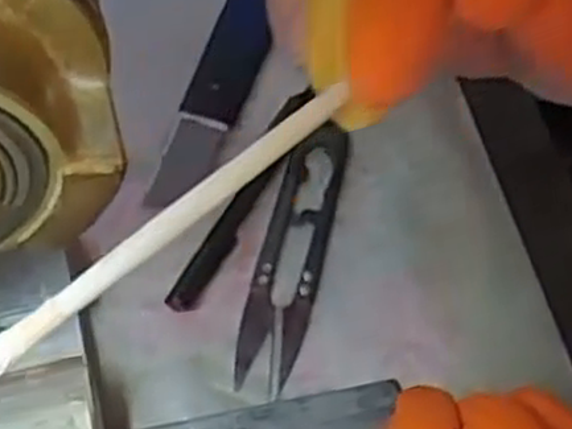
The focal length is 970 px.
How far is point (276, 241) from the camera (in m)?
0.33
